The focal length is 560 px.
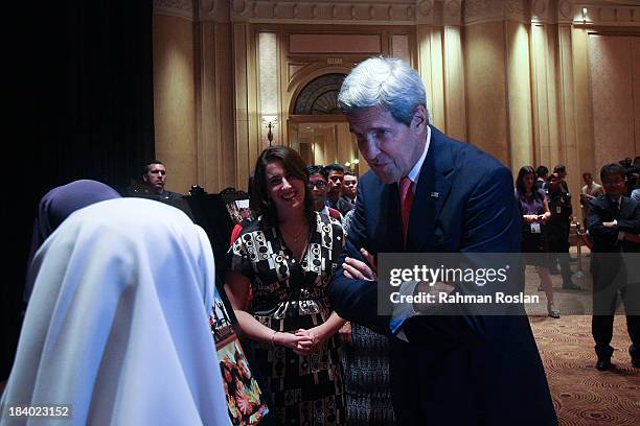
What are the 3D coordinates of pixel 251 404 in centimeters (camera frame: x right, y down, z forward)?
(-20, 56, 164)

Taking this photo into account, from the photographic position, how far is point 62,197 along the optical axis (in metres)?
1.30

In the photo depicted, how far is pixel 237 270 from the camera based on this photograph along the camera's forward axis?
236 cm

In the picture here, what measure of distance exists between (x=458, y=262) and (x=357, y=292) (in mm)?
304

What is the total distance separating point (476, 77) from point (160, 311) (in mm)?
12972

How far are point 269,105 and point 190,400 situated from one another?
479 inches

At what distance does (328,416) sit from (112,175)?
19.4 ft

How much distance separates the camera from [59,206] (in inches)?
50.9

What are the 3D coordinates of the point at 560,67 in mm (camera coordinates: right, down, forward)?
(5664, -3443, 13188)

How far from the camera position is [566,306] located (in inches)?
277

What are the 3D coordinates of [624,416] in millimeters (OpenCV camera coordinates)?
(1964, 1310, 3600)

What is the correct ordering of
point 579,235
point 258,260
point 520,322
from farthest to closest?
point 579,235
point 258,260
point 520,322

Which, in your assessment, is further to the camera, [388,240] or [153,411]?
[388,240]

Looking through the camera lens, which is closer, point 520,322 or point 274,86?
point 520,322

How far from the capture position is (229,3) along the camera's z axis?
41.0ft

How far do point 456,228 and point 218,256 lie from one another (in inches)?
66.1

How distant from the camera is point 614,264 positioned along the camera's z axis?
15.3ft

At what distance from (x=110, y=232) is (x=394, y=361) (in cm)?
93

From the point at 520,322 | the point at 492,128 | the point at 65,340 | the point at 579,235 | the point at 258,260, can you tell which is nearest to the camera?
the point at 65,340

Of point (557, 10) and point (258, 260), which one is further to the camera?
point (557, 10)

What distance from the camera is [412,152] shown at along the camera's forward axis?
1498mm

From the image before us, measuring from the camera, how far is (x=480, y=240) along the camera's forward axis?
137 cm

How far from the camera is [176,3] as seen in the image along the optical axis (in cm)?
1190
